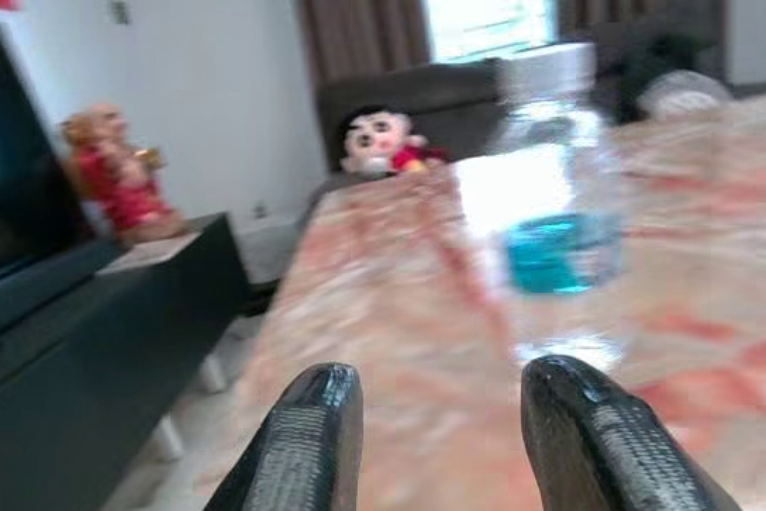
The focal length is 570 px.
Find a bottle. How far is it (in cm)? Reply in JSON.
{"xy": [562, 252], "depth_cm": 22.8}
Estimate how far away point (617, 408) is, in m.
0.07
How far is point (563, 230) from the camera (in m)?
0.23
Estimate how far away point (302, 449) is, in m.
0.07
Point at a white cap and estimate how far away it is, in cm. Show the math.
Location: (559, 69)
Endpoints: (543, 48), (552, 95)
Apparent size = √((552 - 543)² + (95 - 48)²) = 48 px
Real size ≈ 1.7 cm
Distance = focal length · real size / apparent size = 570 · 1.7 / 48 = 20.2 cm
